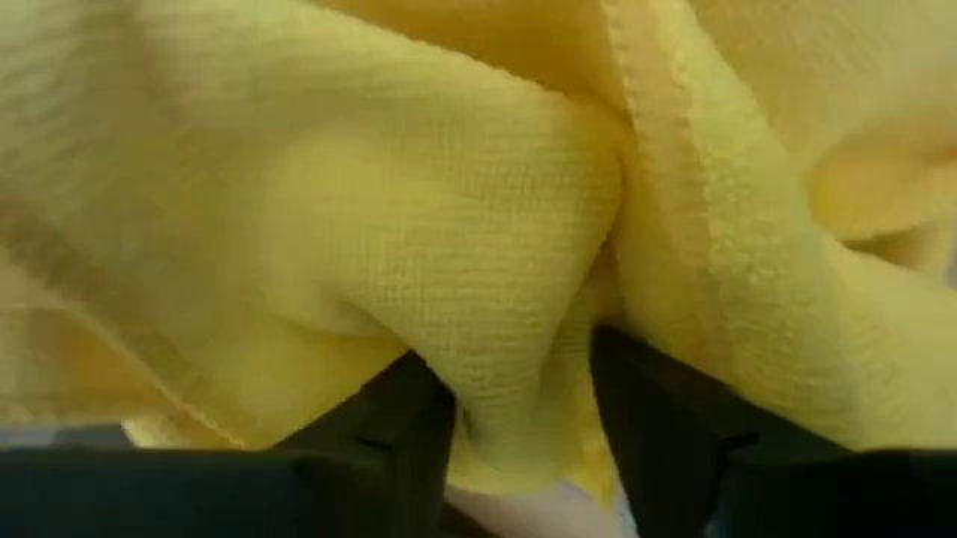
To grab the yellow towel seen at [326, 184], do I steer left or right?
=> left
